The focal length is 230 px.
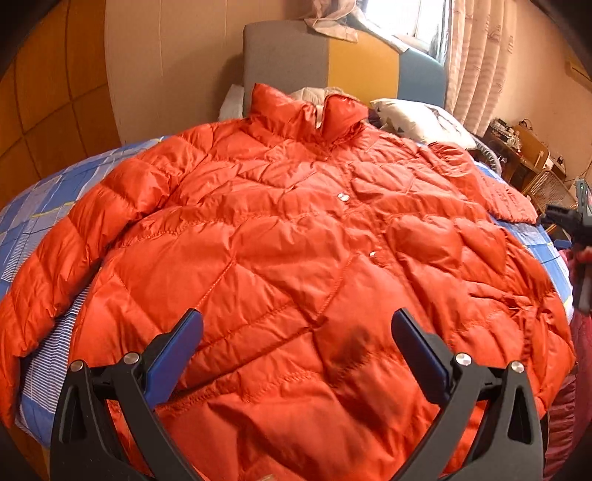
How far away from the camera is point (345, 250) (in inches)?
7.13

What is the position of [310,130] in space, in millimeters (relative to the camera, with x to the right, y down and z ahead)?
(24, -188, 330)

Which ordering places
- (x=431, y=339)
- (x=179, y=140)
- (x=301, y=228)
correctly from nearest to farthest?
(x=431, y=339)
(x=301, y=228)
(x=179, y=140)

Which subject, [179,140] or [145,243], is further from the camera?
[179,140]

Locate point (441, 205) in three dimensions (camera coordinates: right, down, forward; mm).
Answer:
(176, -52, 234)

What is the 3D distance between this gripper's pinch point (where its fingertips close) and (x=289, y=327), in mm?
17

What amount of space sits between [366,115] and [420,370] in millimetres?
417

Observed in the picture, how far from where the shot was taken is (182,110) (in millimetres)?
1061

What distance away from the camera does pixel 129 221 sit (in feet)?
0.571

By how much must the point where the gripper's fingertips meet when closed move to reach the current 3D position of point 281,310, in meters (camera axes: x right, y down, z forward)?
(-0.010, 0.006, 0.014)

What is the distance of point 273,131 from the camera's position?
324 mm

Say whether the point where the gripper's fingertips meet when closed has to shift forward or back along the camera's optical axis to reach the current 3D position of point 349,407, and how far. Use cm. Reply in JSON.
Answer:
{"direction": "back", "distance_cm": 2.7}

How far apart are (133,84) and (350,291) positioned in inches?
62.51

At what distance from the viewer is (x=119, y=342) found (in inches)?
4.30

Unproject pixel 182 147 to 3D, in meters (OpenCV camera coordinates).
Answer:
(-0.157, -0.139, 0.265)

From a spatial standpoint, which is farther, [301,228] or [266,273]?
[301,228]

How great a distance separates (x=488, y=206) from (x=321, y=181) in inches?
12.06

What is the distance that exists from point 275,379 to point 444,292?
0.142 m

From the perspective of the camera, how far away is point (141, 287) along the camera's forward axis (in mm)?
136

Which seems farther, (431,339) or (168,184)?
(168,184)

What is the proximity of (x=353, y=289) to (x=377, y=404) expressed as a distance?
8.1cm

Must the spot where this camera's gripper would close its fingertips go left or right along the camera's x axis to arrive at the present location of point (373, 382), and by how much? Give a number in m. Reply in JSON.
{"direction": "right", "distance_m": 0.046}

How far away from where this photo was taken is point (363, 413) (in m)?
0.100

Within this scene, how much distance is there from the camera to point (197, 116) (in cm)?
111.2

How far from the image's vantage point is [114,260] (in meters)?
0.142

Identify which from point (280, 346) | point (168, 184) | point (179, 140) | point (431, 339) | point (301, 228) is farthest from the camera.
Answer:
point (179, 140)

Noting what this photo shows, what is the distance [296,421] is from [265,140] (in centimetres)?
33.9
